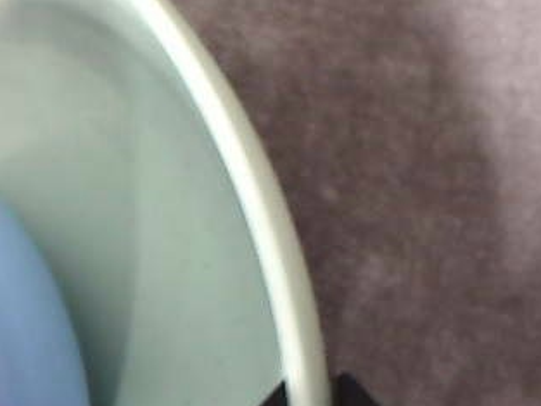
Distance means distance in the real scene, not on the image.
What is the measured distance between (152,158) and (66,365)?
4.3 centimetres

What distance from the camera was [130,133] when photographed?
0.16 metres

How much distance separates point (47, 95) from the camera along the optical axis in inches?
6.68

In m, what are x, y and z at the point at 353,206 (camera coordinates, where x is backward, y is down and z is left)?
(-0.141, 0.001, -0.015)

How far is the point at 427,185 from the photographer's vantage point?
133 mm

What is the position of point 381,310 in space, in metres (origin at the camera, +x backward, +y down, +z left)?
(-0.137, 0.019, -0.020)

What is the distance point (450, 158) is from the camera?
0.13 meters

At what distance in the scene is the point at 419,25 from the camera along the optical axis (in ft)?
0.44

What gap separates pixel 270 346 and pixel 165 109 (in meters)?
0.05

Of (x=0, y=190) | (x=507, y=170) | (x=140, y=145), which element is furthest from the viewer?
(x=0, y=190)

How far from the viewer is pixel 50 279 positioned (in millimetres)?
139

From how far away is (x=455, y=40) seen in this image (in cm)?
13.1

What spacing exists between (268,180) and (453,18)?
5.2 centimetres

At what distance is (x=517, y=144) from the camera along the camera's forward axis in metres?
0.12

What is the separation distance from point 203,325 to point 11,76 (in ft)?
0.24

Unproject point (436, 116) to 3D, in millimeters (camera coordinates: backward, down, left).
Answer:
(-133, -15, -28)

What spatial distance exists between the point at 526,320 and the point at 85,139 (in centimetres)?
9.5

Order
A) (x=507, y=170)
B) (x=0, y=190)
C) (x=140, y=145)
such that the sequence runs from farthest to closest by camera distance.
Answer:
(x=0, y=190)
(x=140, y=145)
(x=507, y=170)

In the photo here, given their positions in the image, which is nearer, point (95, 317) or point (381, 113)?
point (381, 113)

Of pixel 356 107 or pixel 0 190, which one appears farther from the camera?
pixel 0 190

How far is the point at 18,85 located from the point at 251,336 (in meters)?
0.08

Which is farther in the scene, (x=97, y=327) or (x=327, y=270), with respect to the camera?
(x=97, y=327)

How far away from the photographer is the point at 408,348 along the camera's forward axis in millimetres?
133
